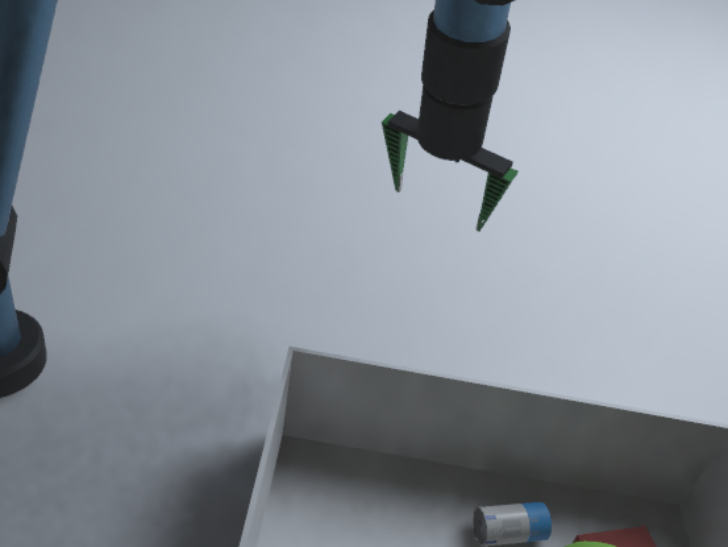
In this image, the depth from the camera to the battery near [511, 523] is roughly 0.66 metres.
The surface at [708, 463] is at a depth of 0.70 metres.
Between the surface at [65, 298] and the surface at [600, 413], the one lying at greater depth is the surface at [65, 298].
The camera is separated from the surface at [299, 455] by 0.72 metres.
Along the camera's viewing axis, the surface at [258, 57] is 1.34 metres out.
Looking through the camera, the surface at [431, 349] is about 0.86 metres away.
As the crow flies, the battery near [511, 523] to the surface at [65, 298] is 0.52 metres.
